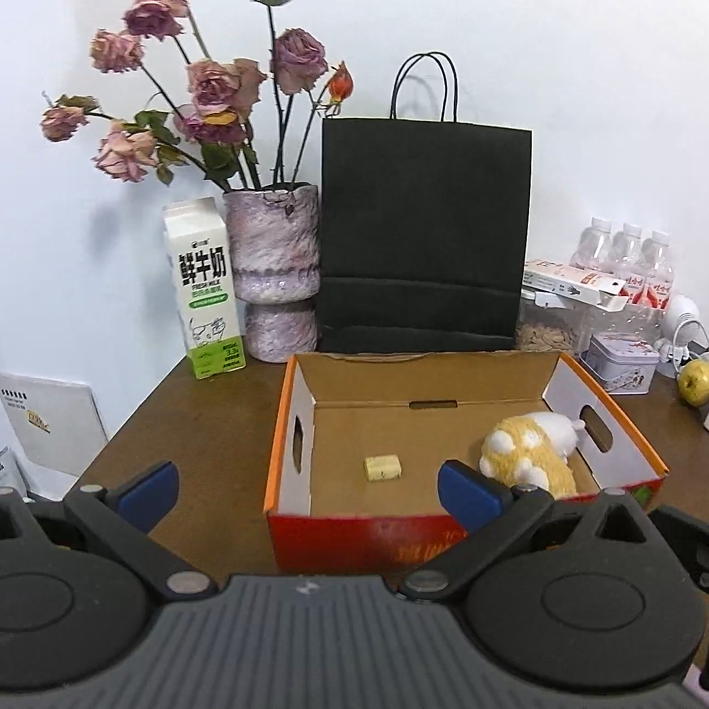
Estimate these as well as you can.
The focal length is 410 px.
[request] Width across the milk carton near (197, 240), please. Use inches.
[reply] Maybe 2.8 in.
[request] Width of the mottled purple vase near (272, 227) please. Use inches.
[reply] Something like 4.4 in.
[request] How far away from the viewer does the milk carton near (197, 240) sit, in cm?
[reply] 46.7 cm from the camera.
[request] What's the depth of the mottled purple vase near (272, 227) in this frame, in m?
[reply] Its depth is about 0.474 m.
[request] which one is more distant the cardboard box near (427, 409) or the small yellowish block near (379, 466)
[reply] The cardboard box is further.
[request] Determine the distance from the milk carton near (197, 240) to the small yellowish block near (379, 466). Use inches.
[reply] 13.1 in
